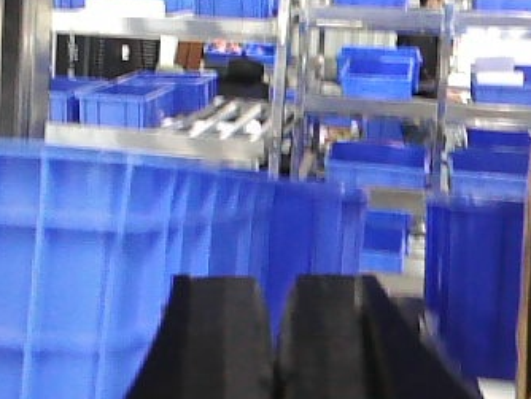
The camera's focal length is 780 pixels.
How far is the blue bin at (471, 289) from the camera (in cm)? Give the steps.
Actual span ≈ 16.4 cm
Edges: (468, 377), (476, 199)
Span in the image = √((476 - 468)² + (377 - 199)²) = 178 px
Distance from the camera = focal length · actual span / span in the image = 780 · 16.4 / 178 = 71.9 cm
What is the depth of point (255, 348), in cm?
9.9
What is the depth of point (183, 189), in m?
0.39
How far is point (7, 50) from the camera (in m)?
1.09
